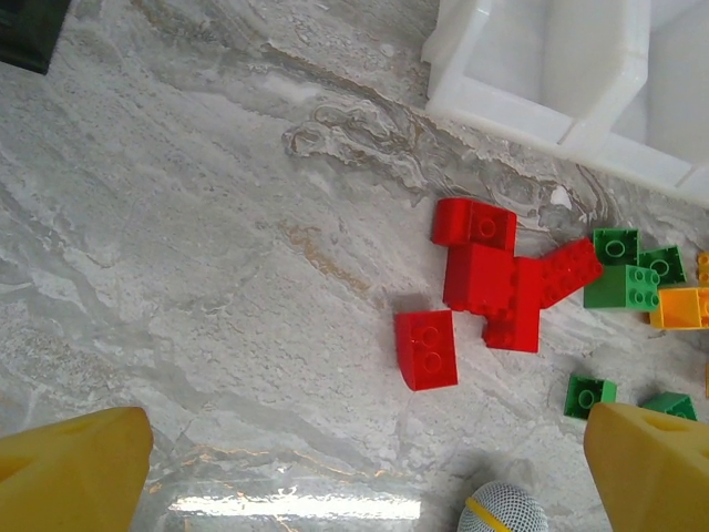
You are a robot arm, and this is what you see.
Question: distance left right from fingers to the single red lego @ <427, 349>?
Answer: Right by 3.9 cm

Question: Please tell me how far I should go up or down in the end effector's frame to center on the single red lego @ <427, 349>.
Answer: Down by 9.3 cm

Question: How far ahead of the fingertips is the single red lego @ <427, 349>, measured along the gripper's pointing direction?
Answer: 15.6 cm

